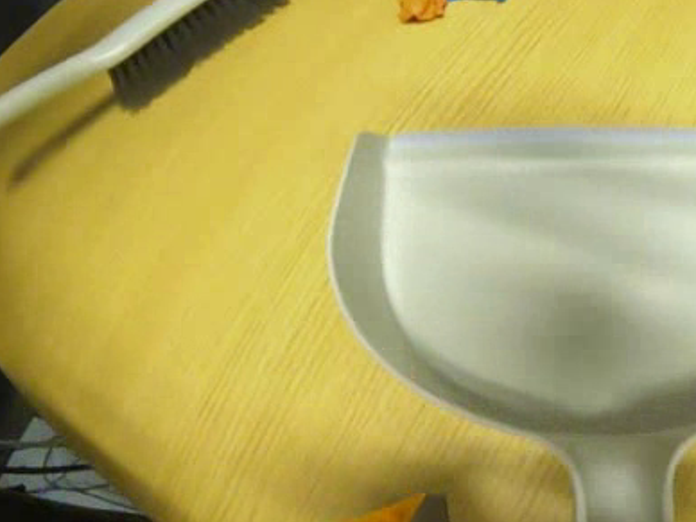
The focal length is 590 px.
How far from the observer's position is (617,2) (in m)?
0.298

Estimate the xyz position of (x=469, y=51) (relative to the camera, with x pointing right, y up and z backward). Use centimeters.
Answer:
(6.3, 14.0, -31.4)

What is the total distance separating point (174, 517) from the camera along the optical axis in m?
0.233

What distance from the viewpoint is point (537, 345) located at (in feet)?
0.682

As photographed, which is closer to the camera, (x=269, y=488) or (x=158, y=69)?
(x=269, y=488)

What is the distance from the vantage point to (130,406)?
0.268 metres

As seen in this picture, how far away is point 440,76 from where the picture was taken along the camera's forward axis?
31.0cm

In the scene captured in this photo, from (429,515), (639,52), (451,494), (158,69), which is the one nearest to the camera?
(429,515)

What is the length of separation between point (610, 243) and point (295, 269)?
0.144 m

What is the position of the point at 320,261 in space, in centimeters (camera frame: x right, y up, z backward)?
(-1.3, 0.0, -27.1)

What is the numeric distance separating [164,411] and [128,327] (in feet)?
0.190

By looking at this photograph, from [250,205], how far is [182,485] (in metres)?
0.159

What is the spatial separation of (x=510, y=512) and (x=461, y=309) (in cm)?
9.2

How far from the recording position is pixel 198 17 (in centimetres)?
36.4

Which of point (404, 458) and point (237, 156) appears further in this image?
point (237, 156)

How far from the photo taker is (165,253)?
0.307 m

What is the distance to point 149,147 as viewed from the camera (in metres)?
0.359

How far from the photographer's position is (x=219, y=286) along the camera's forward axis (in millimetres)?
284

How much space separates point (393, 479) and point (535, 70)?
244mm

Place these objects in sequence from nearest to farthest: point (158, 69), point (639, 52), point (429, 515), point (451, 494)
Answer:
1. point (429, 515)
2. point (451, 494)
3. point (639, 52)
4. point (158, 69)

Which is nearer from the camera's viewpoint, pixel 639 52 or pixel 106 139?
pixel 639 52

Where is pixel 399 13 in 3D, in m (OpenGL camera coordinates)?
(0.020, 0.179, -0.343)

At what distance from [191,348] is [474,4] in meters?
0.286
